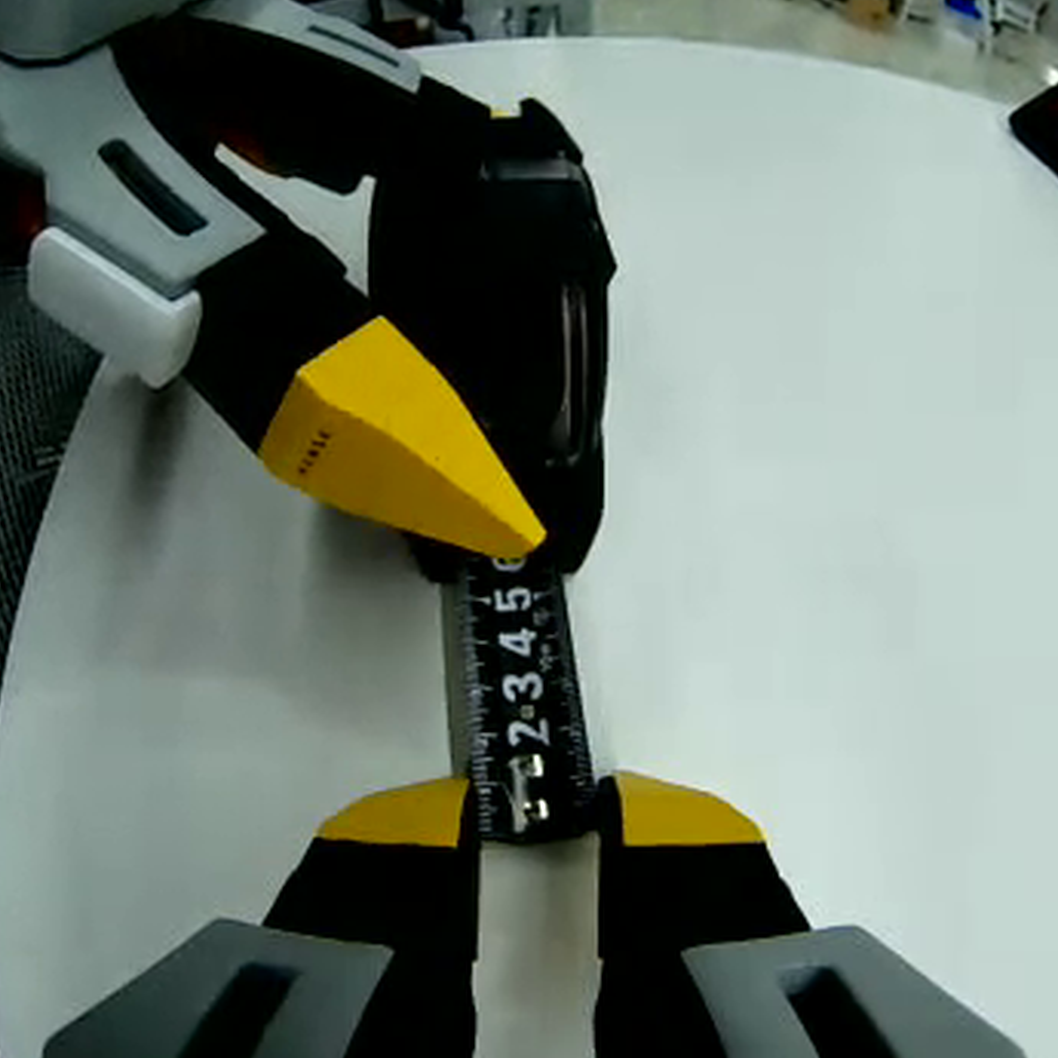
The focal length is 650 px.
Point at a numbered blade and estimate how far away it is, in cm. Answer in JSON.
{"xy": [529, 765], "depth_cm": 10.8}
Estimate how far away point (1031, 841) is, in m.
0.110
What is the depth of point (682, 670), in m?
0.144
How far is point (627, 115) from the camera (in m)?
0.316
